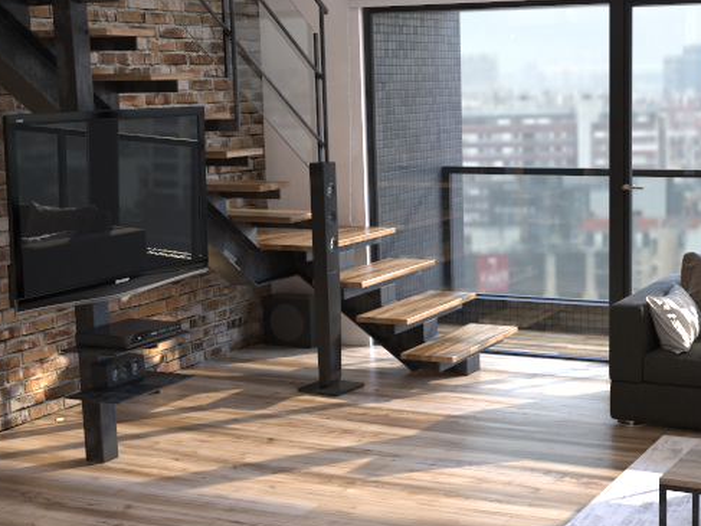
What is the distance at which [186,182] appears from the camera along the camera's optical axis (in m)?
5.85

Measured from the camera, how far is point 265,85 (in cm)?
634

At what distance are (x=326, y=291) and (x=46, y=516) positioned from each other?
2.15 metres

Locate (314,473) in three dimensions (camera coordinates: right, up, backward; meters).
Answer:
(-0.15, -0.88, -5.37)

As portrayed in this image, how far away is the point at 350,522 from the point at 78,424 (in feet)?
6.78

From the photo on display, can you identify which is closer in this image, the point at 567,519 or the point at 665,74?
the point at 567,519

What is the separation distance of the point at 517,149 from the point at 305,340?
69.9 inches

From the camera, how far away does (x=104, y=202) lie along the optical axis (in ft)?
17.7

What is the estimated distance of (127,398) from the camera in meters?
5.36

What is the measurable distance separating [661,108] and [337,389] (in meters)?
2.32

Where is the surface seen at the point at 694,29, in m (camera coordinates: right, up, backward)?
(1.84, 1.25, -6.72)

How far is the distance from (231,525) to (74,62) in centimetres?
202

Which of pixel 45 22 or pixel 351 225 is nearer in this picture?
pixel 45 22

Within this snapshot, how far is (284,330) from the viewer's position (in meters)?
7.97

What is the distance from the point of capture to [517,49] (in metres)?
7.23

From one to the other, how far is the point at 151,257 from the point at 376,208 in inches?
93.9

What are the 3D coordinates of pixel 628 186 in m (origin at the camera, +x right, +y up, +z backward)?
(1.53, 0.42, -6.95)

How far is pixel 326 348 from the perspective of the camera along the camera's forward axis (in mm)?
6750

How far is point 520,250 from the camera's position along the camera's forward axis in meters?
7.39

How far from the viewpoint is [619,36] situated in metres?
6.90

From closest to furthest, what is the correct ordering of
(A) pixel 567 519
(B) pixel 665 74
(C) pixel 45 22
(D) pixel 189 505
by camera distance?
(A) pixel 567 519 < (D) pixel 189 505 < (C) pixel 45 22 < (B) pixel 665 74

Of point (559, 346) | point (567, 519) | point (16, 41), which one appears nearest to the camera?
point (567, 519)

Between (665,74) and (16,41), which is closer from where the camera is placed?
(16,41)
